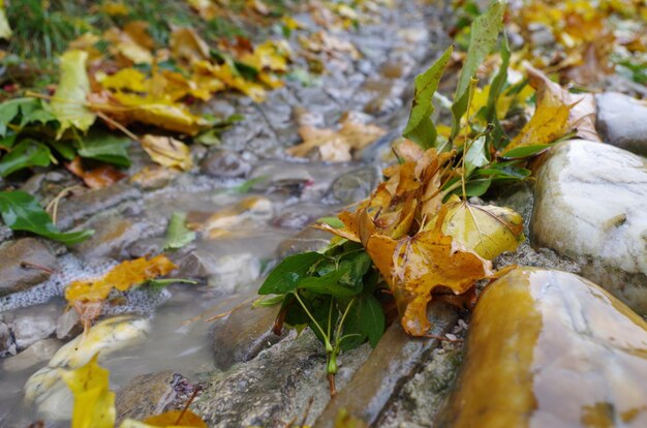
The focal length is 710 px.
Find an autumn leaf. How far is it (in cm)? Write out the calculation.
Position in the image: (424, 271)
Opposite edges: (381, 274), (491, 266)
Size in the image = √((491 − 381)² + (274 − 266)²) = 110 px
Physical size ≈ 9.0 cm
Distance = focal length × physical size ÷ size in the image = 710 × 9.0 ÷ 110 = 58.1 cm
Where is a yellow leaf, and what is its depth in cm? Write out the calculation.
Position in the image: (119, 278)
Opposite edges: (65, 297), (172, 262)
Size in the image = √((172 − 65)² + (297 − 262)²) = 113 px
Physical size ≈ 13.2 cm
Distance = focal length × physical size ÷ size in the image = 710 × 13.2 ÷ 113 = 82.9 cm
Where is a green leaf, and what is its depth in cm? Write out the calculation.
Position in the image: (425, 103)
Opposite edges: (416, 143), (450, 47)
Size in the image = √((450 − 416)² + (143 − 47)²) = 102 px
Physical size ≈ 10.2 cm
Distance = focal length × physical size ÷ size in the image = 710 × 10.2 ÷ 102 = 71.0 cm
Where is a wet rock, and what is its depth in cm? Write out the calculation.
Position in the image: (75, 358)
Opposite edges: (29, 404), (136, 317)
Size in the image = √((136 − 29)² + (404 − 317)²) = 138 px
Physical size ≈ 14.1 cm
Distance = focal length × physical size ÷ size in the image = 710 × 14.1 ÷ 138 = 72.5 cm
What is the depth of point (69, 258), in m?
0.900
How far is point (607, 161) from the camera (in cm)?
69.1
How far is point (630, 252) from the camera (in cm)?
60.2
